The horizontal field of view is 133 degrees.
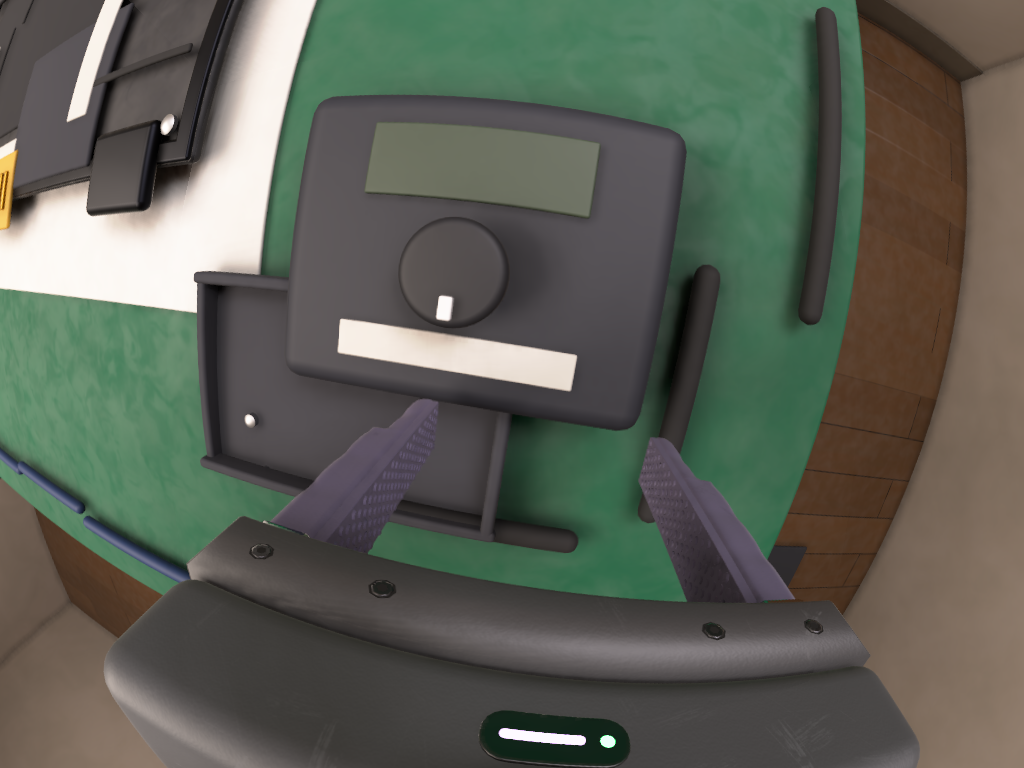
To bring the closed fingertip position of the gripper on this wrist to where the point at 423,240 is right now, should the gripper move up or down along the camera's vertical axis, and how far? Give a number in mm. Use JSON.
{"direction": "up", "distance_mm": 88}

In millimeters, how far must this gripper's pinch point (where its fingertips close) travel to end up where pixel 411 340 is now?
80

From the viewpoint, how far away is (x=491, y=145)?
0.601 ft

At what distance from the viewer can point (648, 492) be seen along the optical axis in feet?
0.607

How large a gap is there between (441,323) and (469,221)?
4.4cm

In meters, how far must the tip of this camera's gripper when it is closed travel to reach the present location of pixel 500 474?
0.057

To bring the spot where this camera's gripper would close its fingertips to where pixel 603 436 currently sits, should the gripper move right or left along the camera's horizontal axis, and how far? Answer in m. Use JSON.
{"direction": "right", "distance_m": 0.043}

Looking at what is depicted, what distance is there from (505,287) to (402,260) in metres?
0.045

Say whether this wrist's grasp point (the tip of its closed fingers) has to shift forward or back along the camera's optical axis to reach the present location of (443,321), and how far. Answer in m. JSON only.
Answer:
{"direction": "back", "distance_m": 0.024}

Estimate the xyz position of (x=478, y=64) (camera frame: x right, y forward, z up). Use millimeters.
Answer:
(-20, 218, 194)

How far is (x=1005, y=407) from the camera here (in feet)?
2.118

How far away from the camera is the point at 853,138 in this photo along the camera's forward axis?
8.05 inches

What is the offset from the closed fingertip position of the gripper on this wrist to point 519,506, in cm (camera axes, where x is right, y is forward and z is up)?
(-0.9, 7.9, -5.3)

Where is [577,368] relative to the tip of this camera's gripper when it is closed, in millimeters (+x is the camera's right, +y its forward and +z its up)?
(17, 3, 35)

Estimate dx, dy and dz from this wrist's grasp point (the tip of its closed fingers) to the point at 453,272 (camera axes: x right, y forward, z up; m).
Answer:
(-0.038, -0.029, 0.074)

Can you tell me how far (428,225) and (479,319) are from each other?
45 millimetres

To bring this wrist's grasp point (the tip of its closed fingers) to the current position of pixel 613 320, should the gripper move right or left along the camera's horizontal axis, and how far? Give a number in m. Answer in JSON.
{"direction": "right", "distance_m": 0.034}

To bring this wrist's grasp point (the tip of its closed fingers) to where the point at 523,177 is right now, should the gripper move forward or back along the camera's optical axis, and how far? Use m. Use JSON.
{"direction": "back", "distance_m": 0.020}

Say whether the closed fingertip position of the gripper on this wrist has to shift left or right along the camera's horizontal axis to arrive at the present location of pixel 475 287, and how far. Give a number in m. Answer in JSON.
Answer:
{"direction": "left", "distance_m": 0.029}

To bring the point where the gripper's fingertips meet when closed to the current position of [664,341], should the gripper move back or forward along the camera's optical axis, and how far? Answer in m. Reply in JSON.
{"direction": "forward", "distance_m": 0.046}
